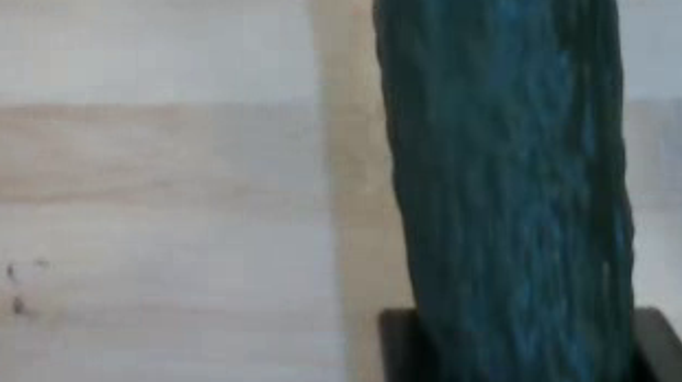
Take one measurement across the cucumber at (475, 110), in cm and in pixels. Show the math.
Actual span ≈ 2.8 cm
Edges: (386, 120), (622, 96)
Span in pixels = √((622 - 386)² + (120 - 96)²) = 237 px
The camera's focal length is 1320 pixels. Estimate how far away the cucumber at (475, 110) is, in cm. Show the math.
Distance from the camera = focal length · actual span / span in pixels = 1320 · 2.8 / 237 = 15.6 cm
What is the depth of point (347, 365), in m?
0.28
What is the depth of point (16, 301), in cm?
29.0
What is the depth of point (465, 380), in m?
0.16
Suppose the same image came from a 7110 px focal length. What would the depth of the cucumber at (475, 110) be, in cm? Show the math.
Distance from the camera = focal length · actual span / span in pixels = 7110 · 2.8 / 237 = 84.0 cm
